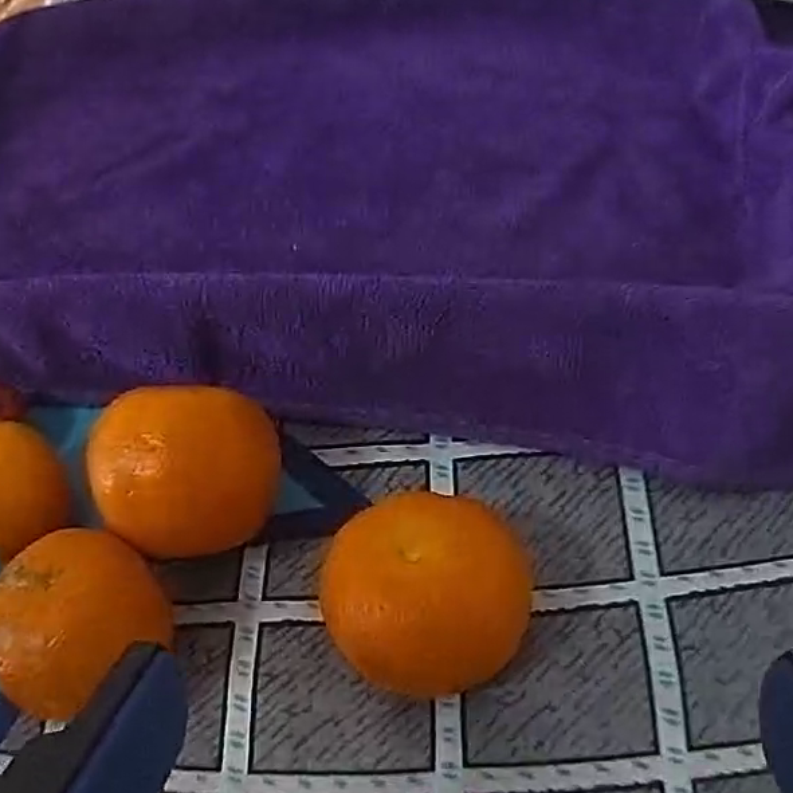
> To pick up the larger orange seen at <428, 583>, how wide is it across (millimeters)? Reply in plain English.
39 mm or so.
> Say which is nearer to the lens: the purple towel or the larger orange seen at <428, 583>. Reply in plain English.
The larger orange sits closer.
